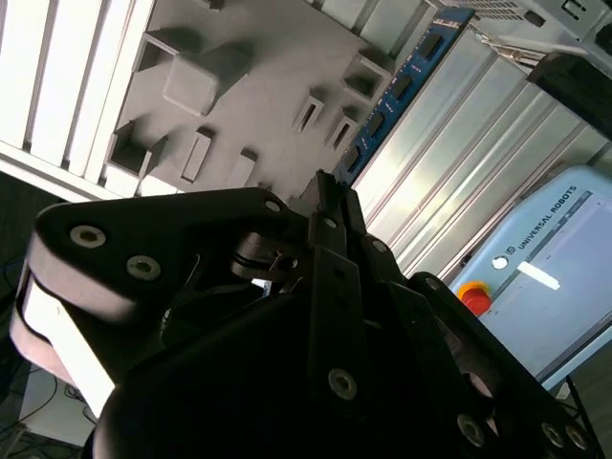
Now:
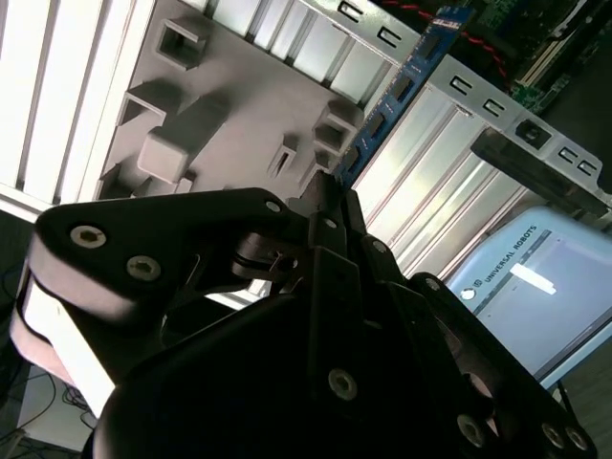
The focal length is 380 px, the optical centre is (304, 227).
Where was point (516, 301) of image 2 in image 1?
[550, 271]
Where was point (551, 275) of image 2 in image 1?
[588, 243]
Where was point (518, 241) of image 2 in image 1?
[556, 203]
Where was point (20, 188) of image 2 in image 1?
[27, 150]
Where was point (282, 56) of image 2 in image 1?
[309, 1]
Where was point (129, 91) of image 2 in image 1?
[147, 32]
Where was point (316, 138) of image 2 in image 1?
[347, 86]
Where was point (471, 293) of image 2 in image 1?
[503, 261]
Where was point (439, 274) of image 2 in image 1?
[467, 244]
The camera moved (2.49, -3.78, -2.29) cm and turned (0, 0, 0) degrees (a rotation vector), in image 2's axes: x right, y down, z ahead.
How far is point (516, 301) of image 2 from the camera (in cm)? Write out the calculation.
In image 1: (550, 271)
Lens distortion: small
Without the rotation = (550, 271) rotated by (0, 0, 0) degrees = (550, 271)
Parallax in x = 550 - 516 = 34 px
Pixels from centre = 550 - 304 = 246 px
Depth = (focal length * move right - pixels from centre * move ahead) / parallax = (380 * 2.49 - 246 * (-2.29)) / 34 = (946.2 - (-563.34)) / 34 = 1509.54 / 34 = 44.4 cm
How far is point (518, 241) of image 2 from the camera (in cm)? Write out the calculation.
In image 1: (556, 203)
Lens distortion: small
Without the rotation = (556, 203) rotated by (0, 0, 0) degrees = (556, 203)
Parallax in x = 556 - 518 = 38 px
Pixels from centre = 556 - 304 = 252 px
Depth = (focal length * move right - pixels from centre * move ahead) / parallax = (380 * 2.49 - 252 * (-2.29)) / 38 = (946.2 - (-577.08)) / 38 = 1523.28 / 38 = 40.1 cm
